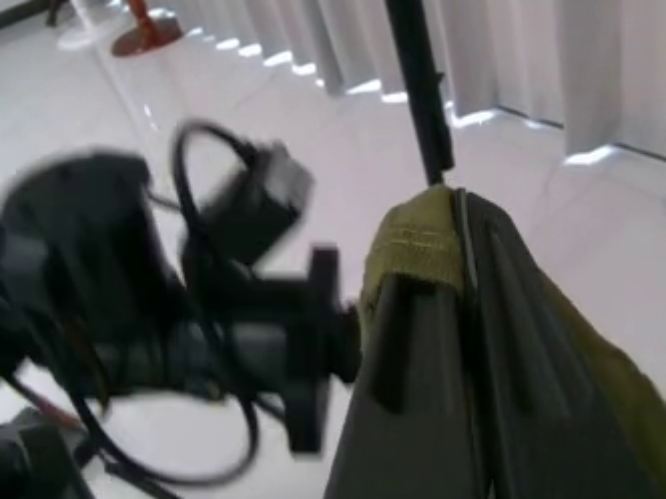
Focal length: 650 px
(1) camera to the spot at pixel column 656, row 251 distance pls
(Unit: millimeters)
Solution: 1266
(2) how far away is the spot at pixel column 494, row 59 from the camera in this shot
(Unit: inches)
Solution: 68.1
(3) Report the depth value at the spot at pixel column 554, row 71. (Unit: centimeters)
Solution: 155.6
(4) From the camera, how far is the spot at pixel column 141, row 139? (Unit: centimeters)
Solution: 239.0
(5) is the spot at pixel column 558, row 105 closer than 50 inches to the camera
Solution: No
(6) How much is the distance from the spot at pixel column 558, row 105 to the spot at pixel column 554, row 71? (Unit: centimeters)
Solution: 9.8
